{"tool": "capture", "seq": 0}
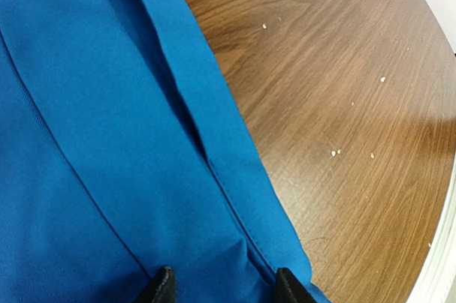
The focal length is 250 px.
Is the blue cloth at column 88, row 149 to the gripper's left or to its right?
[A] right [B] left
[B]
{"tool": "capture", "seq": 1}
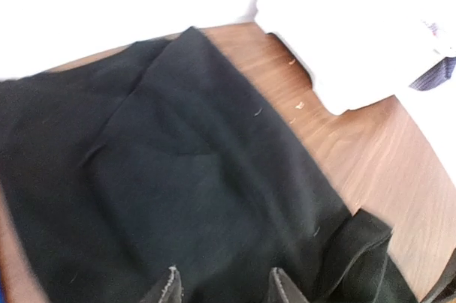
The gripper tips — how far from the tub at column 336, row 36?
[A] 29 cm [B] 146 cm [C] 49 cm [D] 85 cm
[A]
